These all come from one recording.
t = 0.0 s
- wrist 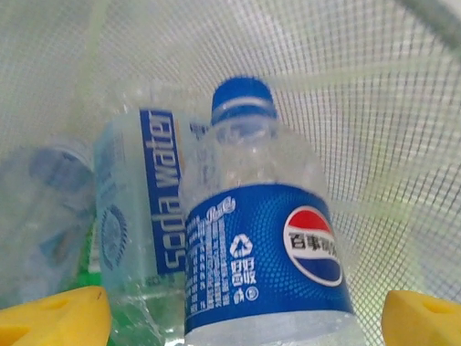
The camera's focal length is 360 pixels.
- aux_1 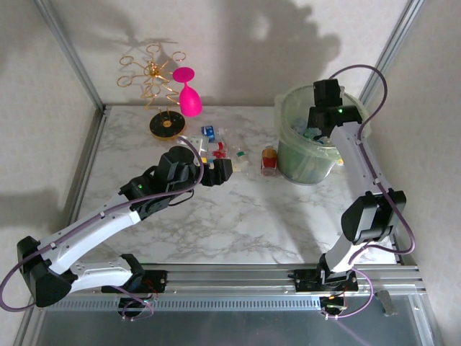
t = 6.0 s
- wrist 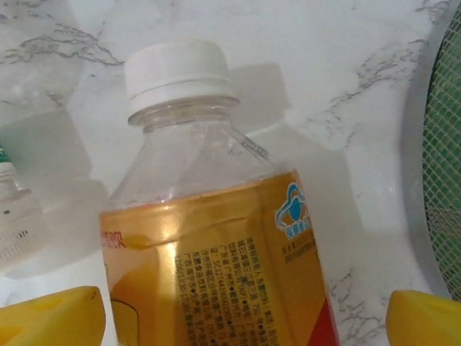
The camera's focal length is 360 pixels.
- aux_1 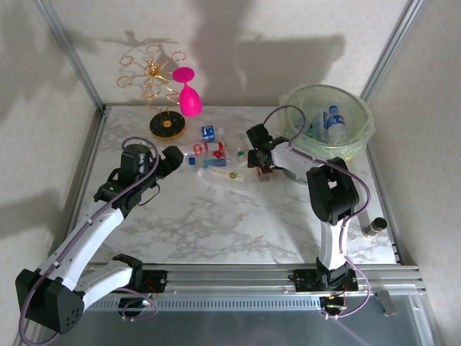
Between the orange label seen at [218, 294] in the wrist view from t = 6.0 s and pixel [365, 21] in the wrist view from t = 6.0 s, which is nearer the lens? the orange label seen at [218, 294] in the wrist view from t = 6.0 s
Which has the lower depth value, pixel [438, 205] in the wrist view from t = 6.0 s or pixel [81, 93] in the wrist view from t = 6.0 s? pixel [438, 205] in the wrist view from t = 6.0 s
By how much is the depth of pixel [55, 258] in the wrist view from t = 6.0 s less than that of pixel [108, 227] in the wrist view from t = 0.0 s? 21 mm
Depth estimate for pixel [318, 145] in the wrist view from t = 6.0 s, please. 135 mm
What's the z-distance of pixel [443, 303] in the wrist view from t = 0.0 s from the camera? 80 mm
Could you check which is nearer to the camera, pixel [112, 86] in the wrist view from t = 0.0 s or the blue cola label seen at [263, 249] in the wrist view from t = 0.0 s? the blue cola label seen at [263, 249] in the wrist view from t = 0.0 s
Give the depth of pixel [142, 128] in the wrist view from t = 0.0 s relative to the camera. 160 mm
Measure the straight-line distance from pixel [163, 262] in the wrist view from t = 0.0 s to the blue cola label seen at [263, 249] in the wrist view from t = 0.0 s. 59 mm
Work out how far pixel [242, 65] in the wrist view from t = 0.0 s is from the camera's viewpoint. 170 mm
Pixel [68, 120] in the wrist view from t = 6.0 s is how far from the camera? 135 mm
